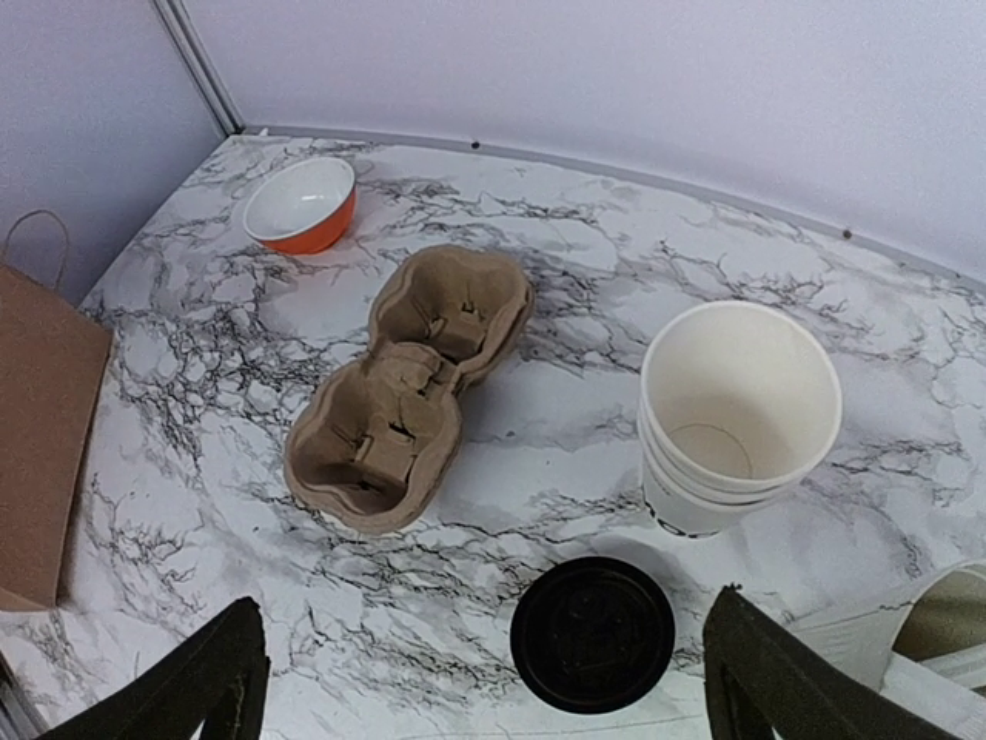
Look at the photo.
Operator: A horizontal scan of the image sees the black lid before the white paper cup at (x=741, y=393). At which edge, left or right, does the scan finish?
Robot: right
Operator: Hand placement for shoving the white paper cup away from the gripper: left or right side of it, from the camera's view?
Robot: left
Operator: If only the brown two-cup cardboard carrier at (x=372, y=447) can be moved, which way, left or right, should it go in the camera image to line up with the gripper?
Robot: right
Operator: Going left to right through the image, is the black lid the first of the brown two-cup cardboard carrier and the black lid you would count?
Robot: no
